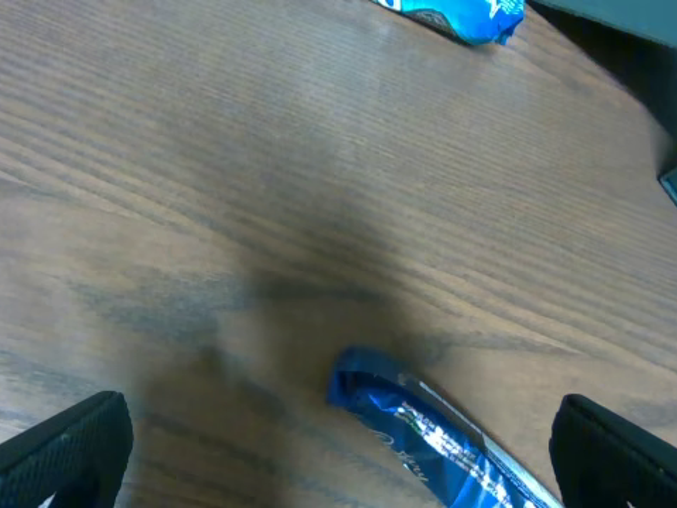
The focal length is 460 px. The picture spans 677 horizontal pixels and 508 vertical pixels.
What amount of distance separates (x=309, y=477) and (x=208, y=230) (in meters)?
0.113

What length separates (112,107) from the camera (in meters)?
0.218

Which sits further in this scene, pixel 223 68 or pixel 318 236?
pixel 223 68

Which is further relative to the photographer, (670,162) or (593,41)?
(593,41)

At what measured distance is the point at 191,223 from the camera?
0.679 feet

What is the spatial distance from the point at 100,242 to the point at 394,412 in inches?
5.58

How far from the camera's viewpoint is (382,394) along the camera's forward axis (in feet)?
0.594

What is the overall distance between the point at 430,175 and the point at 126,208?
15.3 cm

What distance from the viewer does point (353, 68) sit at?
26.3cm

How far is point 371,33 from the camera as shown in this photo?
27.8 cm

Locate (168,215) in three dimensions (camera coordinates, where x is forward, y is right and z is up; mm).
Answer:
(206, -77, 17)

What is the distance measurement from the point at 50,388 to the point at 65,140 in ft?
0.361

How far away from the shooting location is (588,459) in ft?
0.266

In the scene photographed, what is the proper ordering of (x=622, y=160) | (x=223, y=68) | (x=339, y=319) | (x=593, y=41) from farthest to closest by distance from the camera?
(x=593, y=41) > (x=622, y=160) > (x=223, y=68) > (x=339, y=319)

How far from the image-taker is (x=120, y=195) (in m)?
0.204

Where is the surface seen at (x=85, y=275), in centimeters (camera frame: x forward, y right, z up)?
(18.8, -10.5, -0.9)

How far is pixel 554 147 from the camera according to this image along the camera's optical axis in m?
0.279

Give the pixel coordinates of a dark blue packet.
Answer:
(447, 445)
